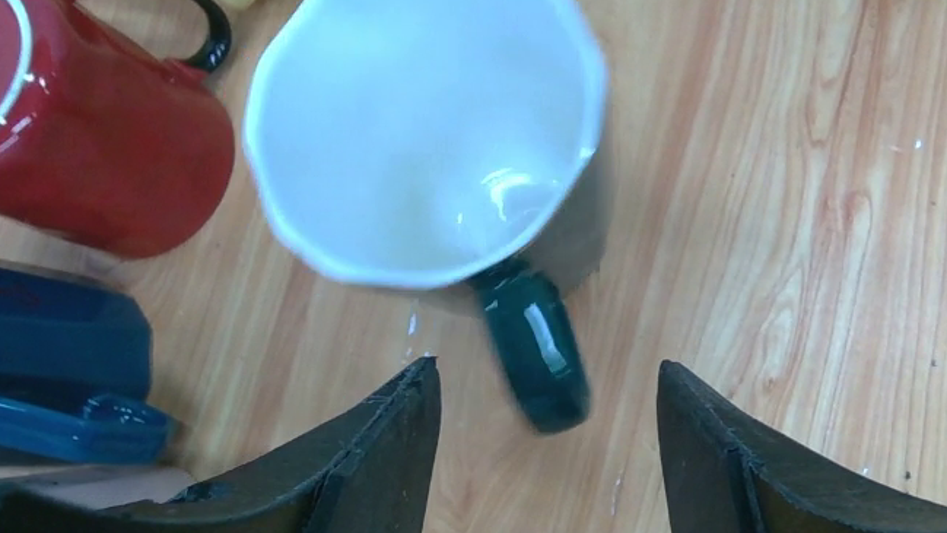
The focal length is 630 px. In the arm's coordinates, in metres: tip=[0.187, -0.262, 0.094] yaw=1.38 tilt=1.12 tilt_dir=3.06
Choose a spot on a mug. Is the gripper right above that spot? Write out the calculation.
Mug: at (79, 140)
Where the gripper would land: (547, 373)
Offset right in the image: about -0.171 m
Offset up in the image: about 0.084 m
Image right, in the arm's axes = (cos(yaw), sin(yaw)) = (cos(1.38), sin(1.38)) = (0.190, 0.982)
Image up, in the arm's axes = (-sin(yaw), cos(yaw)) = (-0.982, 0.190)
Move = offset right * image right + offset up * image up = -0.171 * (0.190, 0.982) + 0.084 * (-0.982, 0.190) = (-0.115, -0.152) m
New position = tip + move = (0.187, -0.262) + (-0.115, -0.152) = (0.072, -0.414) m
Distance to move = sqrt((-0.115)^2 + (-0.152)^2) = 0.191 m
Lined up (within 0.02 m)? 0.191 >= 0.02, so no
